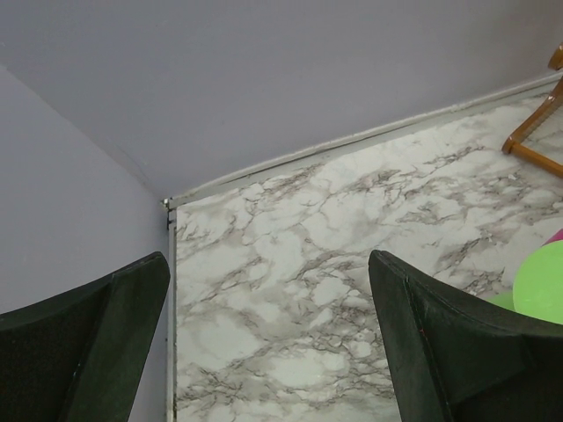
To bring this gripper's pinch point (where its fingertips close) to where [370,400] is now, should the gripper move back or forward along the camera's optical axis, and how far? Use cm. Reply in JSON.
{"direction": "forward", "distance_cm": 30.0}

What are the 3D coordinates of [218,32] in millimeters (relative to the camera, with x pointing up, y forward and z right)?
(253, 472, -91)

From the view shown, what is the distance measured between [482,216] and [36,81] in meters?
0.682

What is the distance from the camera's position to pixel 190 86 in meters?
0.534

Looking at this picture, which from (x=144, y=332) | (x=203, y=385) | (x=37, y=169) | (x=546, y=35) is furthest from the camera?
(x=546, y=35)

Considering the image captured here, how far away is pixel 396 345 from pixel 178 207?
648 millimetres

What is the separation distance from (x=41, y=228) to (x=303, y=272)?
372 mm

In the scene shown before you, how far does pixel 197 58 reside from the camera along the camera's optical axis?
1.635 feet

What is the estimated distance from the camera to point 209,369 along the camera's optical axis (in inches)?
20.78

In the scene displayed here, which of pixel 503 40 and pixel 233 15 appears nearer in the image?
pixel 233 15

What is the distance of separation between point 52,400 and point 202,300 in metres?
0.532

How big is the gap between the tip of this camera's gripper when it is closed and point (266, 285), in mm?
432

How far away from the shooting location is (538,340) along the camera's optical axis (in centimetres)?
5.2

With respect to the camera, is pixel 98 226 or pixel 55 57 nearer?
pixel 55 57

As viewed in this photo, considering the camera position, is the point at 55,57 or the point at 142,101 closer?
the point at 55,57

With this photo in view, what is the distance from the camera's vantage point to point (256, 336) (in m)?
0.533

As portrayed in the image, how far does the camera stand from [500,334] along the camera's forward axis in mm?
62

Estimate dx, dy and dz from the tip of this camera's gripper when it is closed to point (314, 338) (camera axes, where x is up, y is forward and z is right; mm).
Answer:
(-163, 357, 51)

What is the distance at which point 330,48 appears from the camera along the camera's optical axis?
20.41 inches

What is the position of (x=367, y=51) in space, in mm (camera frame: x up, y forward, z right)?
(255, 532, 128)

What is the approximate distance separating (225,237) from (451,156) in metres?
0.423

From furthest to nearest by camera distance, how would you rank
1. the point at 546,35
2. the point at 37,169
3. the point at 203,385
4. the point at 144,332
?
the point at 546,35 → the point at 203,385 → the point at 37,169 → the point at 144,332

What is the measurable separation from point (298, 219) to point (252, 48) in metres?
0.284

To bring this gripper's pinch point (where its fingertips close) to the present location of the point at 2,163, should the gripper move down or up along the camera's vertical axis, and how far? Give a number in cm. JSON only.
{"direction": "up", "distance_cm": 8.0}

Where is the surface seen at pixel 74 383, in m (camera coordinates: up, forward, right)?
(-0.040, 0.082, -0.051)

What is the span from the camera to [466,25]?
519mm

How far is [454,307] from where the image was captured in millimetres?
84
